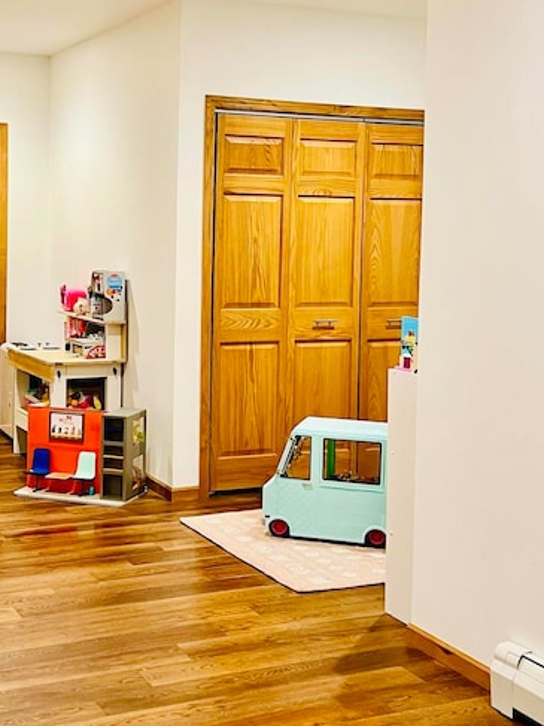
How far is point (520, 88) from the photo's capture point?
3.29 meters

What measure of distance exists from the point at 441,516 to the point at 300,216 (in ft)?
8.48

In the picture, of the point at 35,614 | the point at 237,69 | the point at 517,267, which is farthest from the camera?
the point at 237,69

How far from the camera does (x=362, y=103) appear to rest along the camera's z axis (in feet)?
19.8

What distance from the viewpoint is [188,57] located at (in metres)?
5.48

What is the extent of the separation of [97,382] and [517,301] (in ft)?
11.2

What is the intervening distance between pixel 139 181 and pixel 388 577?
277cm

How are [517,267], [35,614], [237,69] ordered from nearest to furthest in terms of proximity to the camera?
1. [517,267]
2. [35,614]
3. [237,69]

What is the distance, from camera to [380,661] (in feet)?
12.4

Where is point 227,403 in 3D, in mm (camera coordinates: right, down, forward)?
(-228, 203, 5828)

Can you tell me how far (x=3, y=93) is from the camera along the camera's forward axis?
7294mm

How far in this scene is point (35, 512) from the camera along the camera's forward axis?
18.1ft

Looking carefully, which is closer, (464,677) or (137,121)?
(464,677)

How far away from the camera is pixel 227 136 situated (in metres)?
5.68

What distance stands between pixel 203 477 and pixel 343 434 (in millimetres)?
1024

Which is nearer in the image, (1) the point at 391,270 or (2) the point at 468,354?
(2) the point at 468,354

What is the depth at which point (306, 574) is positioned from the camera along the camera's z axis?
4.67m

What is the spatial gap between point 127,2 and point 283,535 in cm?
272

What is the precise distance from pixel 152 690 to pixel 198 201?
109 inches

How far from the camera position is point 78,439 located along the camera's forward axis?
19.1 ft

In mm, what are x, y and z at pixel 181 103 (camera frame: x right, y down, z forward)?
(-443, -1267, 5499)

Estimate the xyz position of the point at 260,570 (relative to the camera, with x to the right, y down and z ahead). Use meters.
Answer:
(-0.05, 0.84, 4.72)

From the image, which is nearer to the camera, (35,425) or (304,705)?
(304,705)
